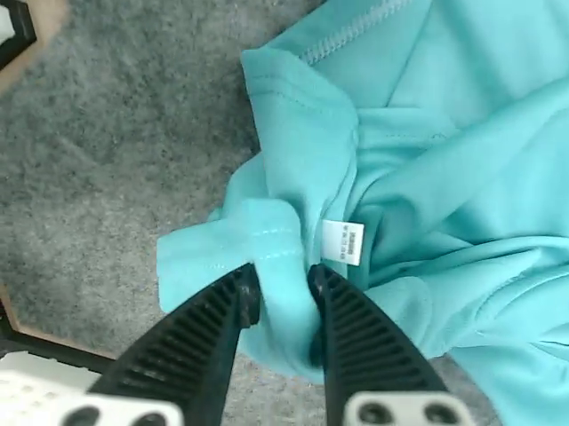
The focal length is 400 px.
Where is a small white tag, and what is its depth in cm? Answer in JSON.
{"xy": [342, 237], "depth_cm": 14.9}
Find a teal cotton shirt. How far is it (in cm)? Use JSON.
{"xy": [412, 117], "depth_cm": 16.1}
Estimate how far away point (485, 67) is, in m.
0.160
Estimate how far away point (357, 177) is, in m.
0.159
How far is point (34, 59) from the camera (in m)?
0.159
